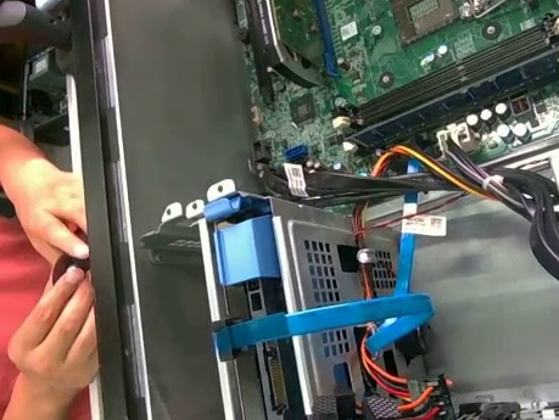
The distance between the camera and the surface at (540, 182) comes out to 22.2 cm.
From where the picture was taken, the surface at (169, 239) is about 27.6 cm away.
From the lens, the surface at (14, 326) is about 67.8 cm away.
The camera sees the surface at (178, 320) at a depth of 29.0 cm.
